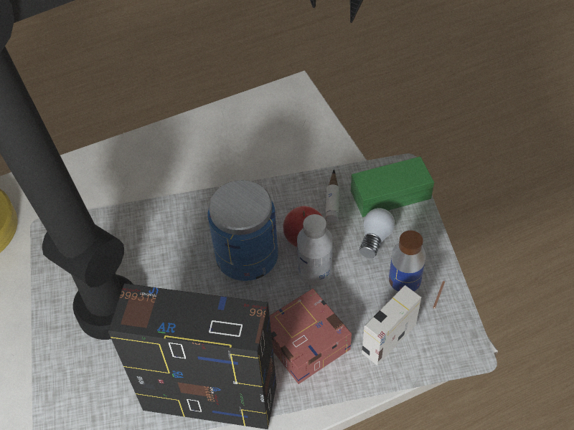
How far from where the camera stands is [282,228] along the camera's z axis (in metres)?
1.190

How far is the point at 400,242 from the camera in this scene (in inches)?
40.78

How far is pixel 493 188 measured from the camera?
1991mm

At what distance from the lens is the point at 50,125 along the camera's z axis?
2.165 metres

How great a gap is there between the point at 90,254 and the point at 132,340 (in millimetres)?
137

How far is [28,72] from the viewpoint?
7.512ft

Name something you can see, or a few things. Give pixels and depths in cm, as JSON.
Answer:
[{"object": "box", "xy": [196, 354], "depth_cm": 86.6}, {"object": "block", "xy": [392, 185], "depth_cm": 117.8}]

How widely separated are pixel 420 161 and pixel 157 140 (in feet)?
1.380

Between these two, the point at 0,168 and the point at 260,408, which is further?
the point at 0,168

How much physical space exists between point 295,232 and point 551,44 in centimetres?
146.3

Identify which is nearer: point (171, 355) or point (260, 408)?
point (171, 355)

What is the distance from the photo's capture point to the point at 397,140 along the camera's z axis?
209.4 cm

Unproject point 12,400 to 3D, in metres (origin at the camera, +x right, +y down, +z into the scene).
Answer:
(-0.354, 0.240, 1.042)

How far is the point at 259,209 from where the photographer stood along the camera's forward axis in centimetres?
105.4

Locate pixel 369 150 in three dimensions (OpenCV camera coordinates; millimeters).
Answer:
(213, -167, 2077)

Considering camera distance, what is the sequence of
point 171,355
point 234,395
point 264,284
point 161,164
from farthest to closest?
point 161,164, point 264,284, point 234,395, point 171,355

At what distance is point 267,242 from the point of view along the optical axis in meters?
1.081

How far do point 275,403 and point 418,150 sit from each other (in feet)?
3.850
